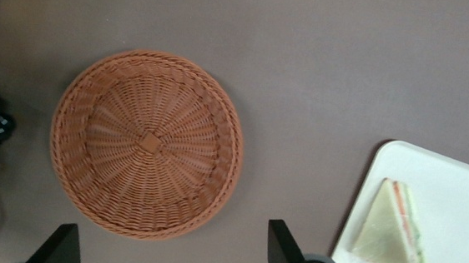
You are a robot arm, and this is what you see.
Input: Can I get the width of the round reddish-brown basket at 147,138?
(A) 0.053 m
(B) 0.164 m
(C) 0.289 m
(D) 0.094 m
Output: C
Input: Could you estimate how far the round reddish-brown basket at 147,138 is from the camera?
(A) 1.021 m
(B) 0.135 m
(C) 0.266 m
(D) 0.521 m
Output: D
